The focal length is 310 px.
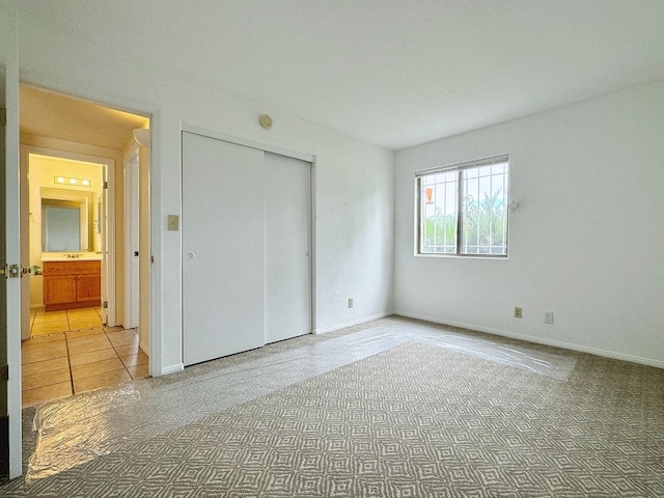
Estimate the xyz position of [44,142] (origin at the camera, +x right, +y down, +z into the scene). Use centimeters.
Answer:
(-328, -121, 356)

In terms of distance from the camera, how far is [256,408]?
6.64ft

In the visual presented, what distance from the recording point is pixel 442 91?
2871mm

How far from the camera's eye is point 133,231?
3.90 m

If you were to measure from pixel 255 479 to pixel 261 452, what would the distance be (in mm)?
182

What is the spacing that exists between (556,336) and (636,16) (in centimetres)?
273

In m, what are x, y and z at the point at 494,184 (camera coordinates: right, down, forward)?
(1.95, -0.78, 3.76)

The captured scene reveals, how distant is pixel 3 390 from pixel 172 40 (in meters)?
2.29

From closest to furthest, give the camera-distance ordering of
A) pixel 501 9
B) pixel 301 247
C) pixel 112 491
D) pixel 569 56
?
pixel 112 491, pixel 501 9, pixel 569 56, pixel 301 247

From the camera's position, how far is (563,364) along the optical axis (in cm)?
276

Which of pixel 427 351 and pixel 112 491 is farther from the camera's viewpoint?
pixel 427 351

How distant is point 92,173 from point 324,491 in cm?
648

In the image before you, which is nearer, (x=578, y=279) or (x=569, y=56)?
(x=569, y=56)

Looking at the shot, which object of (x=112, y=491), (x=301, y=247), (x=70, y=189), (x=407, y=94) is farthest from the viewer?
(x=70, y=189)

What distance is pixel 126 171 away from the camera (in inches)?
155

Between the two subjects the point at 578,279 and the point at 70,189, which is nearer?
the point at 578,279

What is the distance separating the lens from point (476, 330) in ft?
12.6

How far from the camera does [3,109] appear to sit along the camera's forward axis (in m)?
1.50

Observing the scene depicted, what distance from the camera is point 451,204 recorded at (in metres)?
4.18

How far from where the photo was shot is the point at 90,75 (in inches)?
85.9

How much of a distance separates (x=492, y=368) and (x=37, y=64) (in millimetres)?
3977

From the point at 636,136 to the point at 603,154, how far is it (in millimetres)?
248

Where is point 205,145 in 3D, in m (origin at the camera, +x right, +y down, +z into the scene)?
(-1.12, -0.92, 2.79)
